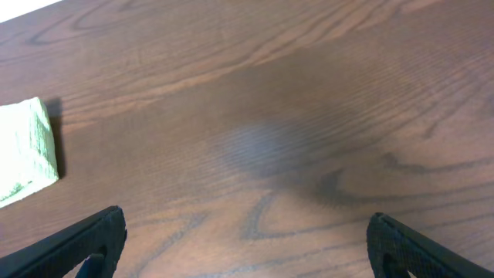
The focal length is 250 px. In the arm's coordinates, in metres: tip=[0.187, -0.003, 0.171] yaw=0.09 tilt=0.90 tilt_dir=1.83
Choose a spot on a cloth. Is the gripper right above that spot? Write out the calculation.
Cloth: pixel (28, 162)
Going straight down, the gripper lands at: (280, 249)
Offset right in the picture: about -0.313 m
Offset up in the picture: about 0.099 m
Picture right, in the arm's axes = (cos(yaw), sin(yaw)) = (cos(0.09), sin(0.09)) = (0.996, 0.090)
Picture up, in the arm's axes = (-sin(yaw), cos(yaw)) = (-0.090, 0.996)
Move = offset right * picture right + offset up * picture up = -0.313 * (0.996, 0.090) + 0.099 * (-0.090, 0.996) = (-0.321, 0.070) m
New position = tip + move = (0.187, -0.003) + (-0.321, 0.070) = (-0.134, 0.067) m
Length of the move = sqrt((-0.321)^2 + 0.070^2) = 0.329 m
Lined up (within 0.02 m)? 0.329 >= 0.02, so no
